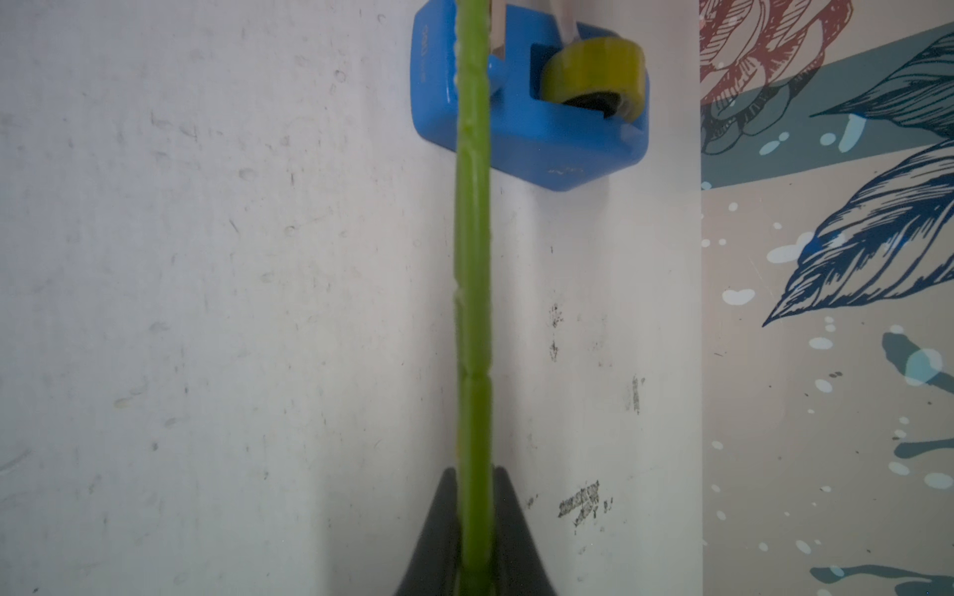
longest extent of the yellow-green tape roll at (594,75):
0.042 metres
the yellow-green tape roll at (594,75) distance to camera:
0.136 metres
